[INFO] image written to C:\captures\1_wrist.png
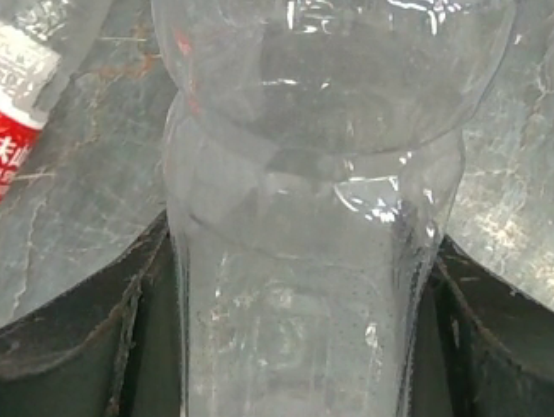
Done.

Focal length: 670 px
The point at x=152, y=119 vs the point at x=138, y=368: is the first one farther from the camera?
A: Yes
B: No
A

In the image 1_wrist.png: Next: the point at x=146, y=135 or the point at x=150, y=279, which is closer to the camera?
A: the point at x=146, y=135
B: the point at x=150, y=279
B

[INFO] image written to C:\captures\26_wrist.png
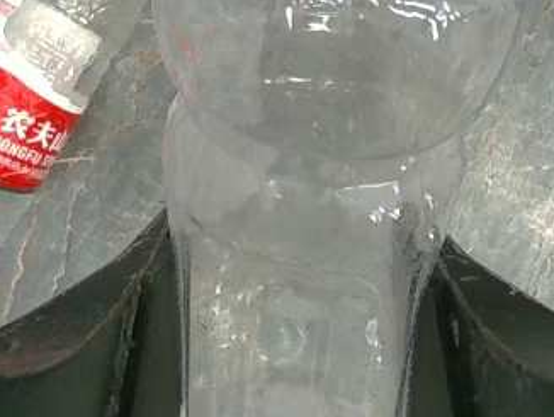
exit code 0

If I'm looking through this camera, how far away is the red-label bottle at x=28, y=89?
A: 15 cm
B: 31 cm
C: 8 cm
B

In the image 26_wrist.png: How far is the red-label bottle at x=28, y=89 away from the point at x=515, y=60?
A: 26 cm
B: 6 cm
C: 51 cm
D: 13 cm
A

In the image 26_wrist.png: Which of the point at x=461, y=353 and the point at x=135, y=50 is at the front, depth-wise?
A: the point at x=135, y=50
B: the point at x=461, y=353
B

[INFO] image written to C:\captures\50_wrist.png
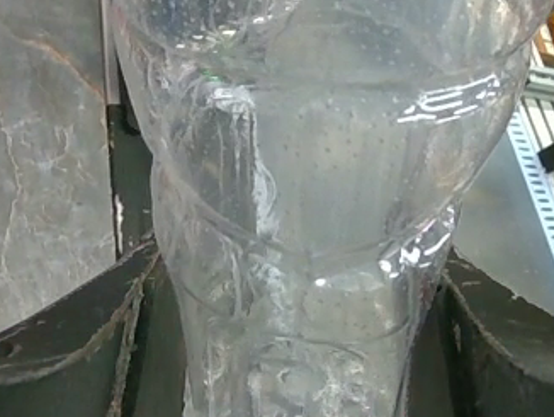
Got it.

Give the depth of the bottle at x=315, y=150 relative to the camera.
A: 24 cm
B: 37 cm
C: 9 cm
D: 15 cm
C

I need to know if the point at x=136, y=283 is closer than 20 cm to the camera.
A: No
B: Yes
B

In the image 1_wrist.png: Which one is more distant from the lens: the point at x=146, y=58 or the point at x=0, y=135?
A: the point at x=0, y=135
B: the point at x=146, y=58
B

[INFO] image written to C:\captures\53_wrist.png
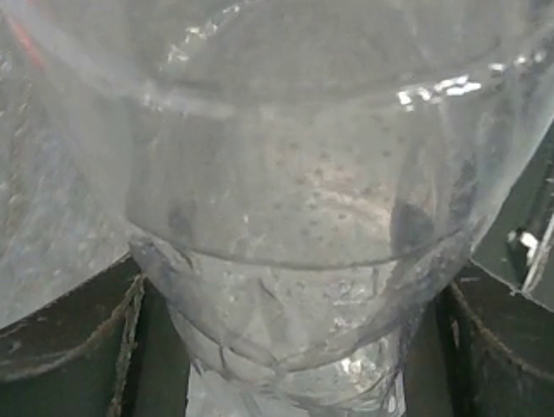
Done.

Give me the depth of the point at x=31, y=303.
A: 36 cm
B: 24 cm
A

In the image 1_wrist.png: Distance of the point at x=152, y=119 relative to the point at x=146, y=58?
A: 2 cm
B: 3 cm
B

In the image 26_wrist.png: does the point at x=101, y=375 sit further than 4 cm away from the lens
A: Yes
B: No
A

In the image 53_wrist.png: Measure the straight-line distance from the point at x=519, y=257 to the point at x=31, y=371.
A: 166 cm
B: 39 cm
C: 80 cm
B

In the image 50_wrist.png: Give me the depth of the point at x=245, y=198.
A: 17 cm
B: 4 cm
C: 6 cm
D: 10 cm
D

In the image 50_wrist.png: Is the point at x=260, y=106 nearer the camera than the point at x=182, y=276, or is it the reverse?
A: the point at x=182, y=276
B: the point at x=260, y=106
B

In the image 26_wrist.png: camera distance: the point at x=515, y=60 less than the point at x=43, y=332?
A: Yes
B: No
B

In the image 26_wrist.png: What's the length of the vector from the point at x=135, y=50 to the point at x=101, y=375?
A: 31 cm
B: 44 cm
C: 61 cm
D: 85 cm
A

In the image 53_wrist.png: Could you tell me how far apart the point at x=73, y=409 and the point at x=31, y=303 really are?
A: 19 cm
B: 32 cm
B

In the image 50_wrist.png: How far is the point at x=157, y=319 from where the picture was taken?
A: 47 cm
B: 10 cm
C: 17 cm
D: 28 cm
B

